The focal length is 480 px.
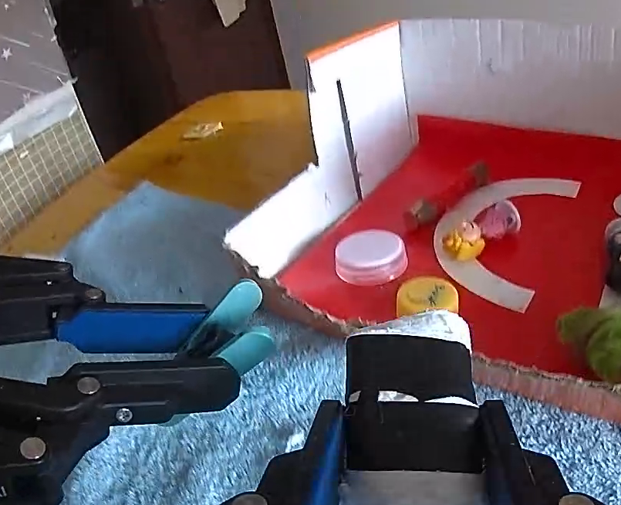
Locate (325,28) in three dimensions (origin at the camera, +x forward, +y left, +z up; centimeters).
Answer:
(144.9, -2.2, 73.3)

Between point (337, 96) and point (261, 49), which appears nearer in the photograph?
point (337, 96)

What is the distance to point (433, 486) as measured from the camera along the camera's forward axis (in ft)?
0.32

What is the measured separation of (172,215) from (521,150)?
0.30 metres

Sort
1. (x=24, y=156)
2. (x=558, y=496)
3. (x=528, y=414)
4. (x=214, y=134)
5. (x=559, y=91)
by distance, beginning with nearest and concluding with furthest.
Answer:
1. (x=558, y=496)
2. (x=528, y=414)
3. (x=559, y=91)
4. (x=214, y=134)
5. (x=24, y=156)

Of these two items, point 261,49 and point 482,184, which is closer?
point 482,184

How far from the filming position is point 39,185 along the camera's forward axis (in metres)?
1.15

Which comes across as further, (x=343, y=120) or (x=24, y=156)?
(x=24, y=156)

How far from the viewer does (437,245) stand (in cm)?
28.6

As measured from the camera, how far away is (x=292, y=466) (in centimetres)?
8.9

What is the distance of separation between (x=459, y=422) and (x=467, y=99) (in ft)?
0.97

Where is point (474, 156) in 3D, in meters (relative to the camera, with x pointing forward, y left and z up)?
(0.355, -0.126, 0.078)

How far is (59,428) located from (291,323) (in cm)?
16.1

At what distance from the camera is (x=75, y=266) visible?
39.9 centimetres

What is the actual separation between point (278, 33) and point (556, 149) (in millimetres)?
1460

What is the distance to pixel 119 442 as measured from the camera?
0.763 ft

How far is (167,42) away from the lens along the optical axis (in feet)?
3.56

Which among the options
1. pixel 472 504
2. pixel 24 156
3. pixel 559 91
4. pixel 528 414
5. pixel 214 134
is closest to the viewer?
pixel 472 504

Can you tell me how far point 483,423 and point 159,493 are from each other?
172 millimetres

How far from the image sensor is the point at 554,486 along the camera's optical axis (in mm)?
72

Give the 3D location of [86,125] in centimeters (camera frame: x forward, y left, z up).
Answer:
(123.3, 65.5, 36.7)

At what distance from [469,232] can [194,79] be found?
1128mm

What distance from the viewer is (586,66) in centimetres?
26.8
